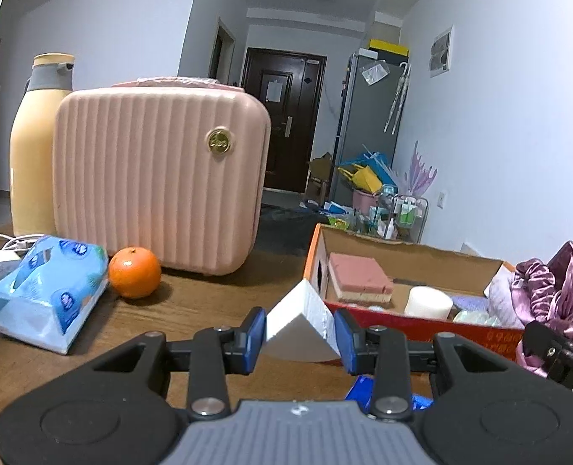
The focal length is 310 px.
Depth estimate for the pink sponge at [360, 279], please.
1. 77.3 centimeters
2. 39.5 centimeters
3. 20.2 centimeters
2.
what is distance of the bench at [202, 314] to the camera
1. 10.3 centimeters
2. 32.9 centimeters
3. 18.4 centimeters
2.
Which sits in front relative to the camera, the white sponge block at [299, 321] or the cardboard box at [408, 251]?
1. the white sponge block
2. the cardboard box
1.
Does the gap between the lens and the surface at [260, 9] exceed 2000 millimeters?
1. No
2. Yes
2.
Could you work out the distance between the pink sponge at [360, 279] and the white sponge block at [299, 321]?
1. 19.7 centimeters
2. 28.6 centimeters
2.
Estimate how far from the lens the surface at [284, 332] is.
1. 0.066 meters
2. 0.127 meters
2.
